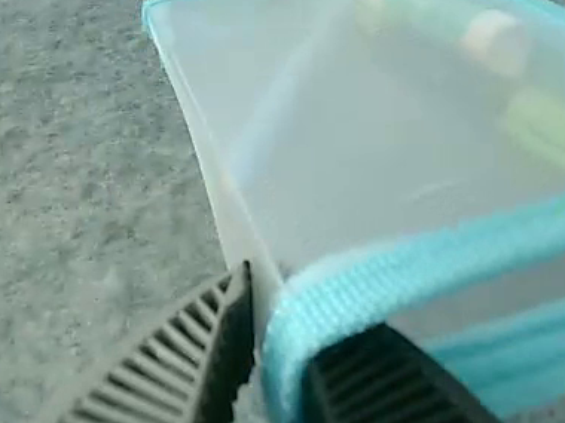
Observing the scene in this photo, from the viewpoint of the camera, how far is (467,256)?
4.10 inches

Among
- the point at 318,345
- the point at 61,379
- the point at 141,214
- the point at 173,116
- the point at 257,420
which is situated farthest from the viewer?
the point at 173,116

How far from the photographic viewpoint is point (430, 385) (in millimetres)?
95

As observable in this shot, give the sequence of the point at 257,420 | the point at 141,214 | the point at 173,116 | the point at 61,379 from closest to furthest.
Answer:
1. the point at 257,420
2. the point at 61,379
3. the point at 141,214
4. the point at 173,116

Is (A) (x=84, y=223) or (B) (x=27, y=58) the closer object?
(A) (x=84, y=223)

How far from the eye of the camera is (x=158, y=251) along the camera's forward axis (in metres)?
0.23

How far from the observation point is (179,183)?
243 millimetres

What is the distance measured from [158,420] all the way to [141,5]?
10.12 inches

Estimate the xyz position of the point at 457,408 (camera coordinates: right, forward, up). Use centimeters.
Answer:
(2.3, 8.9, -2.6)

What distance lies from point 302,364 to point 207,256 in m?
0.12

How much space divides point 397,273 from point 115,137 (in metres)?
0.18

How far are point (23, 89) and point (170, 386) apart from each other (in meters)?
0.23

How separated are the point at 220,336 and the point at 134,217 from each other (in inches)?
5.44

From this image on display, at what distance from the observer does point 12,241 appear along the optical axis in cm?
24.4

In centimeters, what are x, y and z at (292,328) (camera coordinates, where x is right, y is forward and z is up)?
(0.2, 10.3, -1.8)

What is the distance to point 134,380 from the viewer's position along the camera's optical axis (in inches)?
3.83

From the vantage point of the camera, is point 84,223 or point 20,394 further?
point 84,223

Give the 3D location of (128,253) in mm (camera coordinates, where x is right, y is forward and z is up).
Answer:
(-52, 230, -14)

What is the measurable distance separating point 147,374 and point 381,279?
37mm

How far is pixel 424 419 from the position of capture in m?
0.09

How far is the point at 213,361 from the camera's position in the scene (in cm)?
10.2

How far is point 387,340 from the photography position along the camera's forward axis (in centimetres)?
10.6
